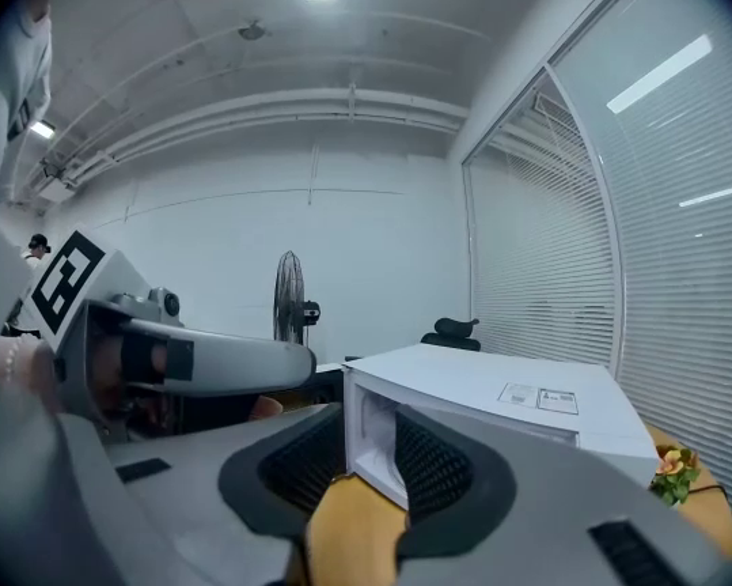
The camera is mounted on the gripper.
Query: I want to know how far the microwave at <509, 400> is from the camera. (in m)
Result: 0.19
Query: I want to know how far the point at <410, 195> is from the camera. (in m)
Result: 1.80
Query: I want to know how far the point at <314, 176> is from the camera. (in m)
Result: 1.72
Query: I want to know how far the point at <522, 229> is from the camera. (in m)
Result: 0.97
